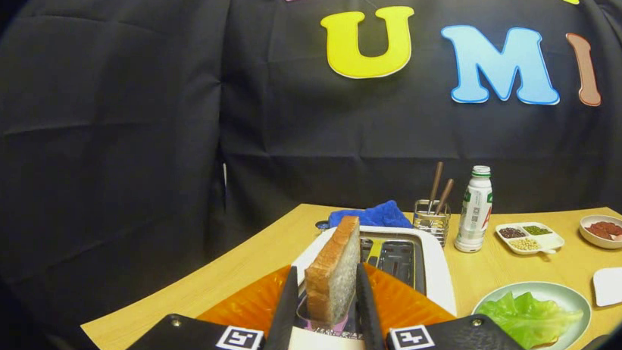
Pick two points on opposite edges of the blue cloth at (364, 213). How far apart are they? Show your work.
Physical span ~ 16.2 cm
Edge pixels: (330, 213), (403, 214)
Apparent span = sqrt((403 - 330)**2 + (214 - 213)**2) = 73 px
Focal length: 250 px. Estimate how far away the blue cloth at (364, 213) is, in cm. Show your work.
Distance = focal length * physical span / apparent span = 250 * 16.2 / 73 = 55.5 cm
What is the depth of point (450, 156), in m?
0.670
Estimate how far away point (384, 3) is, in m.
0.665
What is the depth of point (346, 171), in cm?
79.3
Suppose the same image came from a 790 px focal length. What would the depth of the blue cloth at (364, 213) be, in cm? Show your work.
Distance = focal length * physical span / apparent span = 790 * 16.2 / 73 = 175.3 cm
